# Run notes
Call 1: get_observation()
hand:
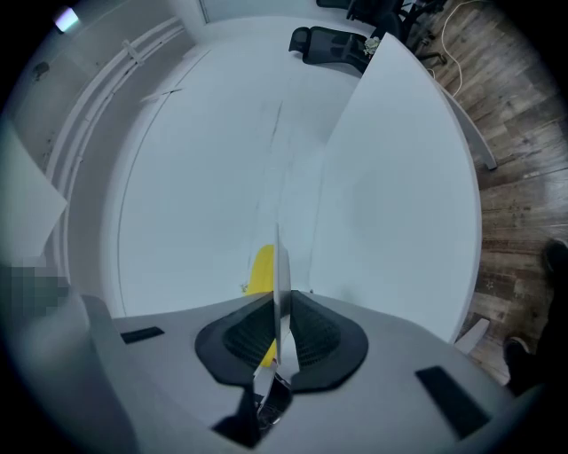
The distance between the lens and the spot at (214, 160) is 68 centimeters.
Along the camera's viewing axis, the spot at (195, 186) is 67 centimeters out.
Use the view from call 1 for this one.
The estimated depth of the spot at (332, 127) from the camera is 71 centimeters.
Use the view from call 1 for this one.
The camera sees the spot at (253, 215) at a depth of 68 centimeters.
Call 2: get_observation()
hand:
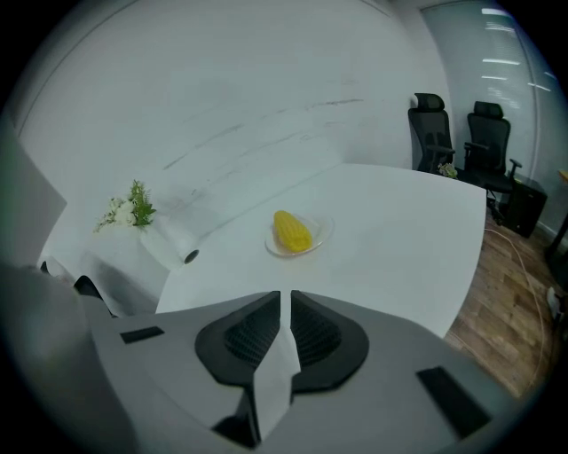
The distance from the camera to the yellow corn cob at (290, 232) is 26 centimeters.
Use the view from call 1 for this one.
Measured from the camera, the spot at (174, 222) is 66 centimeters away.
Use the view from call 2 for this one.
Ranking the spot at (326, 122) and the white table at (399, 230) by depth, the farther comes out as the spot at (326, 122).
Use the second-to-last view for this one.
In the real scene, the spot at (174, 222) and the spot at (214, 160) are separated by 43 centimeters, point to point.
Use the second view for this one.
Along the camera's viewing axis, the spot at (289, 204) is 47 centimeters out.
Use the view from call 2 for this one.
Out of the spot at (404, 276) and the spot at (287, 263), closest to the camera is the spot at (404, 276).
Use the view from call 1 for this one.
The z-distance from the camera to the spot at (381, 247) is 21 centimeters.
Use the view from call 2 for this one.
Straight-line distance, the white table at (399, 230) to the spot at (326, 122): 60 centimeters.
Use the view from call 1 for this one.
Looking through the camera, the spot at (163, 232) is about 66 centimeters away.
